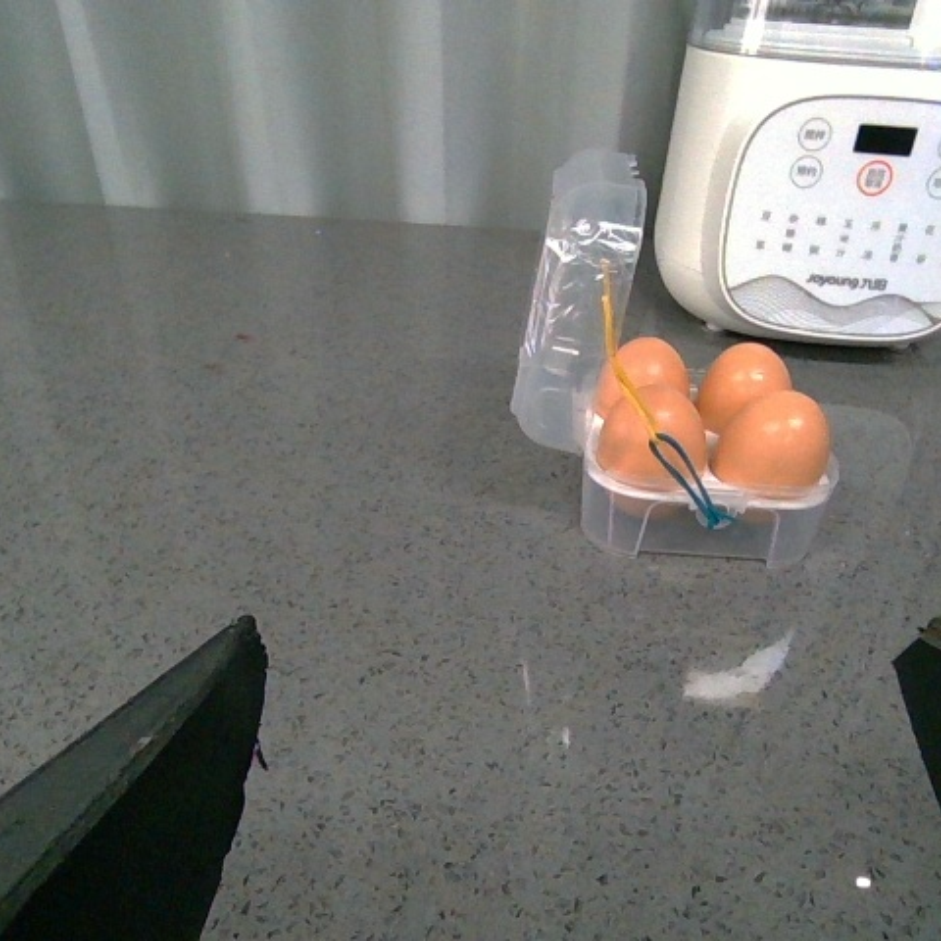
fingertips → the white kitchen machine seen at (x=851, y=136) (mm) = 417
